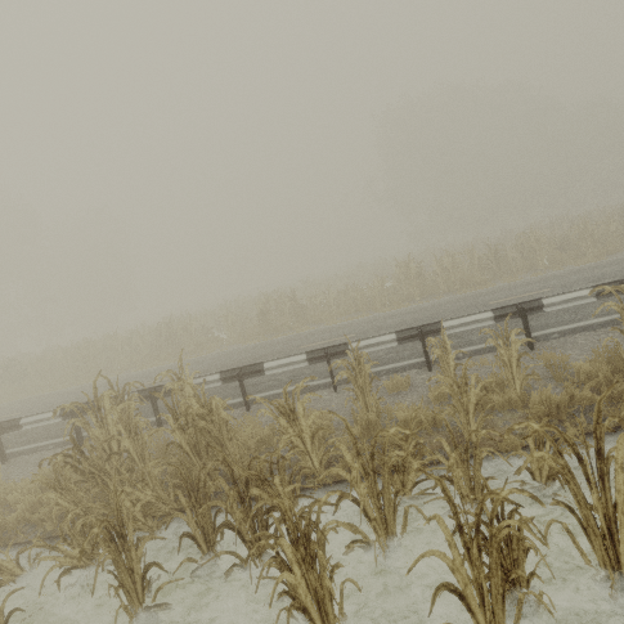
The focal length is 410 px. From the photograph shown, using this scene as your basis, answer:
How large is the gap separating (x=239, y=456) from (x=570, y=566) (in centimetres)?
419

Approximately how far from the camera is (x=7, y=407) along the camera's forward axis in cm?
1594

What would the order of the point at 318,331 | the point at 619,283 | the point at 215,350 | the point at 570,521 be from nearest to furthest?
the point at 570,521, the point at 619,283, the point at 318,331, the point at 215,350

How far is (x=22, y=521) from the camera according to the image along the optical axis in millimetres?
6623

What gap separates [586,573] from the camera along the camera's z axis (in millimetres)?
4388

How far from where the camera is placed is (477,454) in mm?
4805

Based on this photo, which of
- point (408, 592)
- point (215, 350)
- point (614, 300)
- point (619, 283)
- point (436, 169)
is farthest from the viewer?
point (436, 169)

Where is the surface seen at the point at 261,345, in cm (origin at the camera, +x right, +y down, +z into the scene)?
(-193, 122, 1553)

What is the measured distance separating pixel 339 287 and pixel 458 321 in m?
22.2

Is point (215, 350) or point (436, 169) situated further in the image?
point (436, 169)

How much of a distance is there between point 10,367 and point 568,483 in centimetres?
2563

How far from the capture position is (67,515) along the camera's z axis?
538cm

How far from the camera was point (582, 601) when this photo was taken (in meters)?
4.11

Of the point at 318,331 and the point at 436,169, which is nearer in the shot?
the point at 318,331

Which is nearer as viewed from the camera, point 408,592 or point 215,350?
point 408,592

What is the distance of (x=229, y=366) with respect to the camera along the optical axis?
13.0m

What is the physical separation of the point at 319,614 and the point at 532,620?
1.77 m

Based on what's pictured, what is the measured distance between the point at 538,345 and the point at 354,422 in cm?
455

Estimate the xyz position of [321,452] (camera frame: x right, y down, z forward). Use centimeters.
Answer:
(10, 187, 570)

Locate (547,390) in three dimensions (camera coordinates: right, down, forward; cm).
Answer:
(324, 106, 596)

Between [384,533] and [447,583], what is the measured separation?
1354 millimetres
